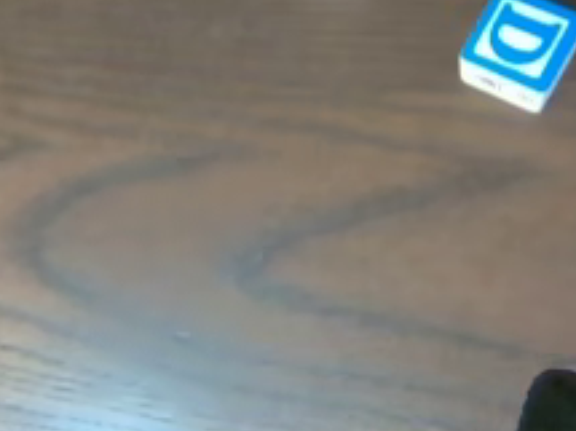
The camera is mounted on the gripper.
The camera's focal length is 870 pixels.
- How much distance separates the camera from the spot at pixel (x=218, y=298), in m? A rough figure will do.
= 0.35
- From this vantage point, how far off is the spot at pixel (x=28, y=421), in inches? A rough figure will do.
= 14
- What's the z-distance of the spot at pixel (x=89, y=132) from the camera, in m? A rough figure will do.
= 0.36
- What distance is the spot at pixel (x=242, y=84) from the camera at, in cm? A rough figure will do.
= 35
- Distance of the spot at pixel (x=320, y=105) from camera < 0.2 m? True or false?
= false
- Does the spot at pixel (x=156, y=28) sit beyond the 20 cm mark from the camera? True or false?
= true
